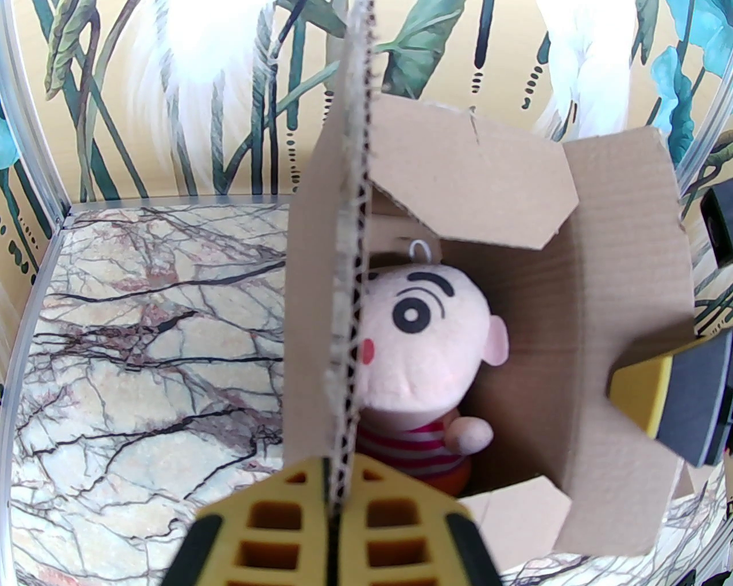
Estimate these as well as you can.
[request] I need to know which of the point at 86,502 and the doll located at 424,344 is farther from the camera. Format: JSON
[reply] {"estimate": "point at 86,502"}
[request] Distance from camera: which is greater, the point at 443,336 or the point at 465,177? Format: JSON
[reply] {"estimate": "point at 443,336"}
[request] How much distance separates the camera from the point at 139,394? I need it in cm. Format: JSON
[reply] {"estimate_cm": 33.1}
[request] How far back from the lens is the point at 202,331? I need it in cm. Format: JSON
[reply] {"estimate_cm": 38.8}
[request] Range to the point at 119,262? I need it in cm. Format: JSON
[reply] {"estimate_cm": 41.2}
